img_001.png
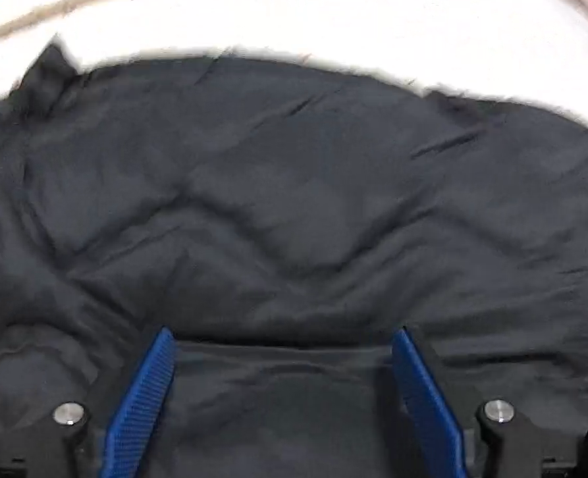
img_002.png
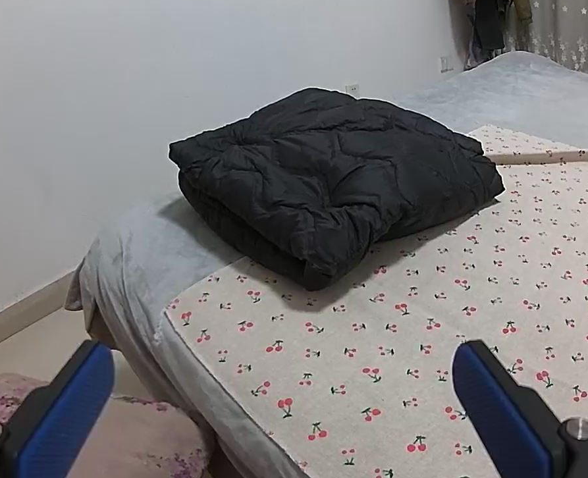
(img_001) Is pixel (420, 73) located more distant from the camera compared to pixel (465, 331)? Yes.
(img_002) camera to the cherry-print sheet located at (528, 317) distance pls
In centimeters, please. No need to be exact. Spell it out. Thirty-two centimetres.
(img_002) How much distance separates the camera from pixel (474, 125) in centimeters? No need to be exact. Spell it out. Seventy-six centimetres.
